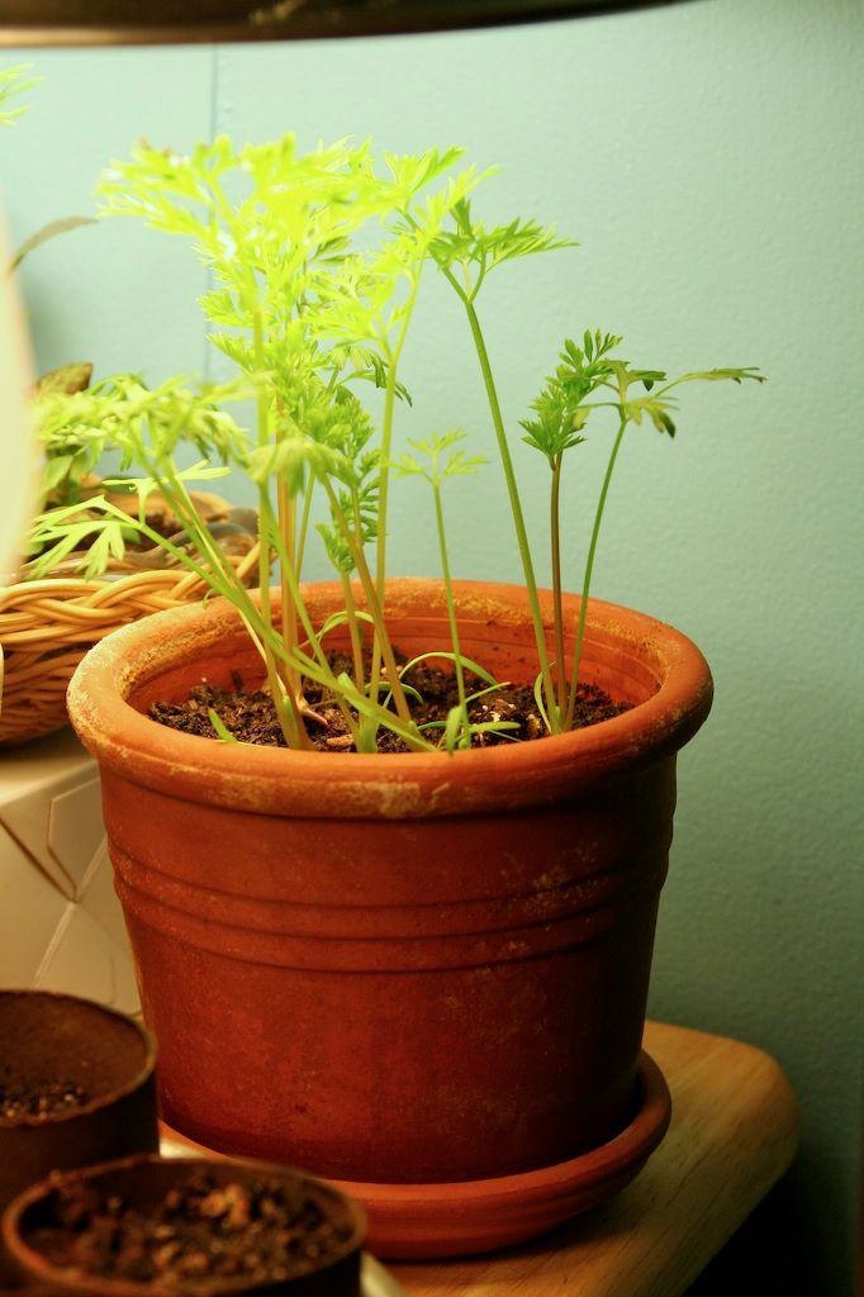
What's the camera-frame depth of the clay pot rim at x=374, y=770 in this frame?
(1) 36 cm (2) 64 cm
2
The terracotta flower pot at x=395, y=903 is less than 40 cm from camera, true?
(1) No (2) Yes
1
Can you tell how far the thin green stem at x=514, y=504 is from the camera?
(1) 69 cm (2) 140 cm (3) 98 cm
1
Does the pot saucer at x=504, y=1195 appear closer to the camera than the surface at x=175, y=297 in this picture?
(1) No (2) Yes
2
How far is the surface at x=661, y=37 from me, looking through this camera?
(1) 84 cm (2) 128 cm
1
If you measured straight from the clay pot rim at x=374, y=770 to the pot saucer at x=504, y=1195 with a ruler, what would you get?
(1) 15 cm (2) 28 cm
1
